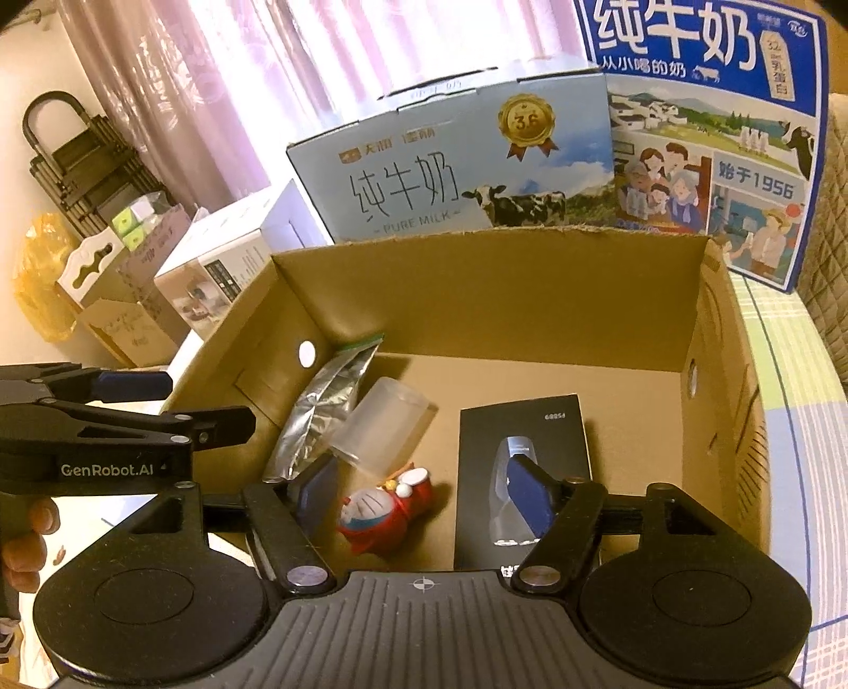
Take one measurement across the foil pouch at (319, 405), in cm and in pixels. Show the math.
Actual size ≈ 3.7 cm
Endpoints: (302, 392), (340, 422)
Size in pixels = √((340 − 302)² + (422 − 392)²) = 48 px
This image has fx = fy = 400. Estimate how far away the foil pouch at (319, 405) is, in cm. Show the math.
Distance = focal length × actual size / size in pixels = 400 × 3.7 / 48 = 30.8 cm
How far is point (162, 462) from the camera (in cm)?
10.6
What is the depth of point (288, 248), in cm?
41.0
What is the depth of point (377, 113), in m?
0.265
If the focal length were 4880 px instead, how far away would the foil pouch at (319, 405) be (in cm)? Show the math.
Distance = focal length × actual size / size in pixels = 4880 × 3.7 / 48 = 376.2 cm
